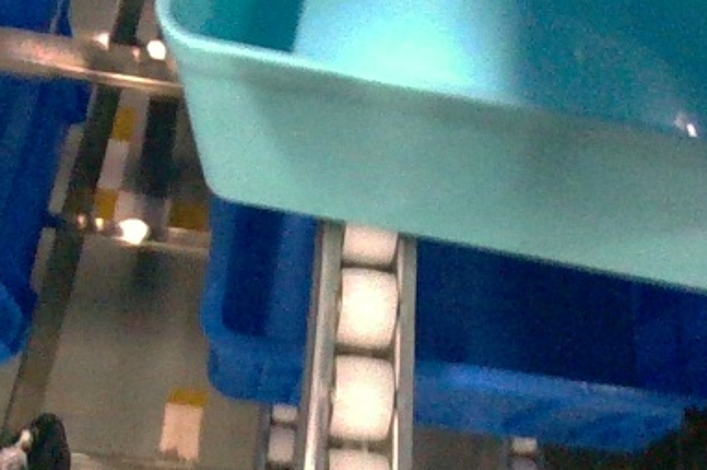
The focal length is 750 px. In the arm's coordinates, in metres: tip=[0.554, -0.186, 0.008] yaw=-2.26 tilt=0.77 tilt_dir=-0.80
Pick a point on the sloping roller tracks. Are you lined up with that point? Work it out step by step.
Sloping roller tracks: at (359, 432)
Where the gripper would land if lowered straight down: (292, 441)
Gap right in the picture ≈ 0.025 m
Gap up in the picture ≈ 0.003 m
Picture right, in the arm's axes = (cos(yaw), sin(yaw)) = (cos(-2.26), sin(-2.26)) = (-0.636, -0.772)
Picture up, in the arm's axes = (-sin(yaw), cos(yaw)) = (0.772, -0.636)
Move = gap right · picture right + gap up · picture up = 0.025 · (-0.636, -0.772) + 0.003 · (0.772, -0.636) = (-0.014, -0.021) m
Target = tip + move = (0.554, -0.186) + (-0.014, -0.021) = (0.540, -0.207) m
Distance to move = √((-0.014)² + (-0.021)²) = 0.025 m
Lined up (within 0.02 m)? 0.025 ≥ 0.02, so no
